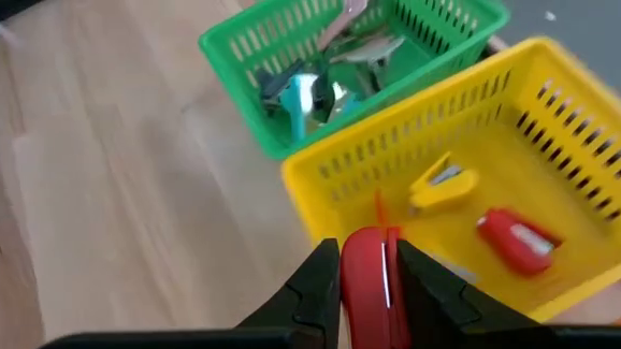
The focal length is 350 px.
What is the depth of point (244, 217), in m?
0.229
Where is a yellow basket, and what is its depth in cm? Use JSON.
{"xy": [569, 157], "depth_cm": 19.2}
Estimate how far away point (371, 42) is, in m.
0.253
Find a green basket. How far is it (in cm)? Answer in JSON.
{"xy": [266, 37], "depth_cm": 24.0}
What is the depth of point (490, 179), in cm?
20.9
